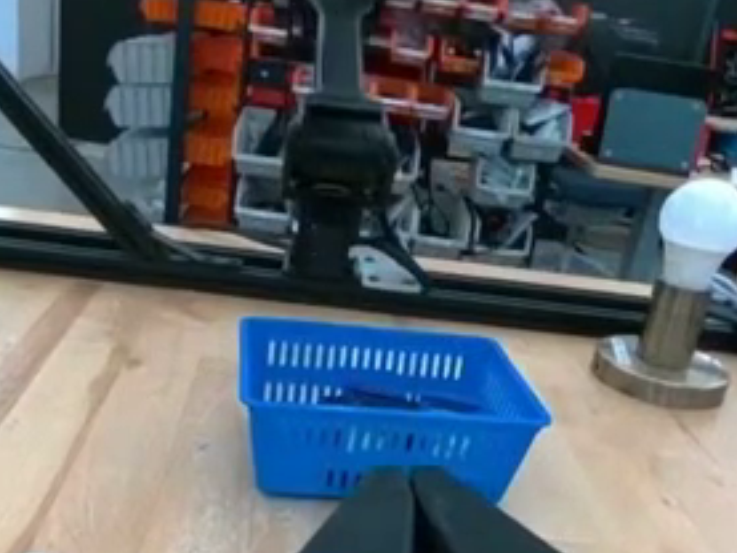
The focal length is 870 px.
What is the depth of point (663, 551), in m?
0.43
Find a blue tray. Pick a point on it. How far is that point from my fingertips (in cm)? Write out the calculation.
Where the fingertips would meet: pixel (404, 501), depth ≈ 10.9 cm
Blue tray: pixel (355, 426), depth ≈ 41.0 cm
Forward = object depth − fingertip depth = 41.0 − 10.9 = 30.1 cm
Right of the fingertips ≈ 0.6 cm
Down from the fingertips ≈ 1.6 cm
Distance = √(forward² + right² + down²) = √(30.1² + 0.6² + 1.6²) = 30.1 cm
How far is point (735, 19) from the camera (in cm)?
393.3
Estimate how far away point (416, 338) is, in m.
0.51
